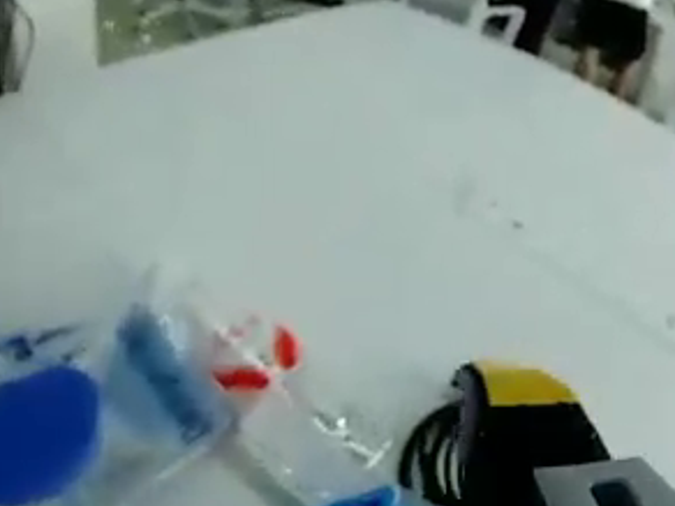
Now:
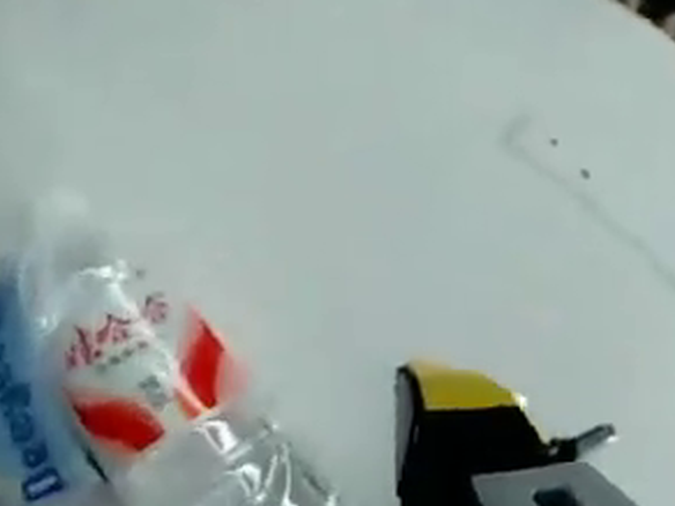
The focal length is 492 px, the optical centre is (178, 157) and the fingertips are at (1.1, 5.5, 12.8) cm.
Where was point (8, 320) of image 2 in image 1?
[150, 342]
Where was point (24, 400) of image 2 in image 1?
[172, 386]
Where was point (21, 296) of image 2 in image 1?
[158, 327]
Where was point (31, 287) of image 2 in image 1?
[162, 320]
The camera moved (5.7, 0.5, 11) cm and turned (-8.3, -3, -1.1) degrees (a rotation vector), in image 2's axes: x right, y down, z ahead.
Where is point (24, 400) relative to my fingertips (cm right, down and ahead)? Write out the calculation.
In image 1: (172, 386)
Lens distortion: too large to triangulate
Depth ≈ 13.3 cm
Right of the camera ≈ -4.8 cm
Down from the camera ≈ 7.5 cm
From the fingertips = (right, down, depth) − fingertips = (-4.8, 7.5, 13.3) − (1.1, 5.5, 12.8) = (-5.9, 2.0, 0.5) cm
Is that point where the fingertips would close? no
